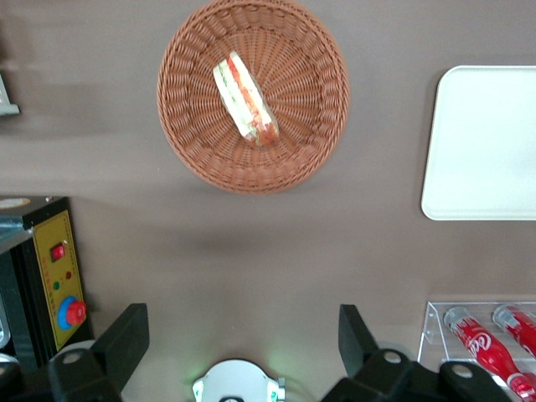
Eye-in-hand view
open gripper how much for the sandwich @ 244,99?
roughly 53 millimetres
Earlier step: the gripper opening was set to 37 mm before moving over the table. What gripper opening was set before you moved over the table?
The gripper opening was set to 37 mm.
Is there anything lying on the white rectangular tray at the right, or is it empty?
The part of the white tray that I can see is empty.
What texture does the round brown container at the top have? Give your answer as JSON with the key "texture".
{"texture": "woven wicker"}
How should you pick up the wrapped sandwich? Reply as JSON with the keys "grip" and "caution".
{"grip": "close gently across its narrow width", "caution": "avoid squeezing hard, as the soft filling could be crushed"}
